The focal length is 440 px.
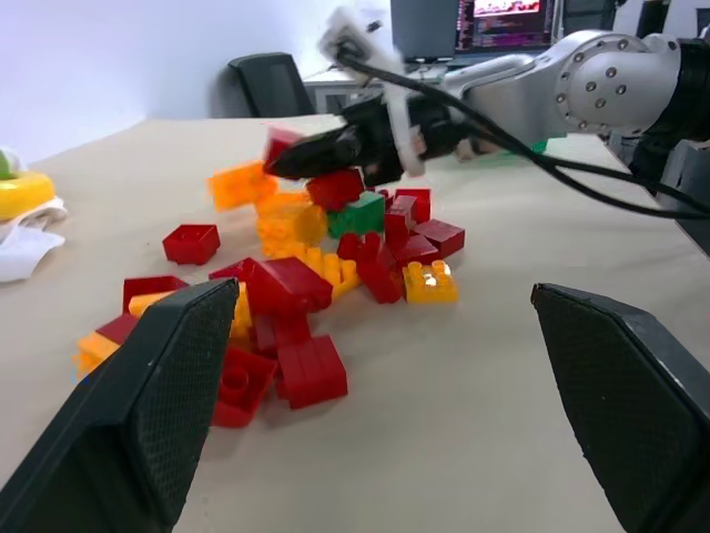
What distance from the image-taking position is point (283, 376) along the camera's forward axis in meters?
0.217

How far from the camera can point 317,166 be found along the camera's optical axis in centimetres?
32.4

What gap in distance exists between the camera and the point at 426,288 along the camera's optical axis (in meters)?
0.282

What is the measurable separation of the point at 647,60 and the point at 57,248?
481 mm

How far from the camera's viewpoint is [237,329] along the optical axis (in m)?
0.255

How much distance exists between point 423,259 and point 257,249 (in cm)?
14.2

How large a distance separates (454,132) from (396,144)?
39mm

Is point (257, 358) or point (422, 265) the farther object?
point (422, 265)

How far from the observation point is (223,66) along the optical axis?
1066 millimetres

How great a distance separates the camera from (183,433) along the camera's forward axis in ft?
0.232

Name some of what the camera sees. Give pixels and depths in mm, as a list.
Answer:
- green block (357,214): 338 mm

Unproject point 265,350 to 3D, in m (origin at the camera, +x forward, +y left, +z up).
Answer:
(0.234, 0.048, -0.044)

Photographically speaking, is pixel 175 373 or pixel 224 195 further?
pixel 224 195

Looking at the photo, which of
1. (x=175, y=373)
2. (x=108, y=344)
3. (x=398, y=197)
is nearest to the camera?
(x=175, y=373)

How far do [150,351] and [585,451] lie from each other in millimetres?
78

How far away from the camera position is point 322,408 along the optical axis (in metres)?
0.216

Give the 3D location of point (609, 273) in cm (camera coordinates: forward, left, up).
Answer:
(30.0, -17.6, -0.4)

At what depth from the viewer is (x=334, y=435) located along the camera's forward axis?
0.202m
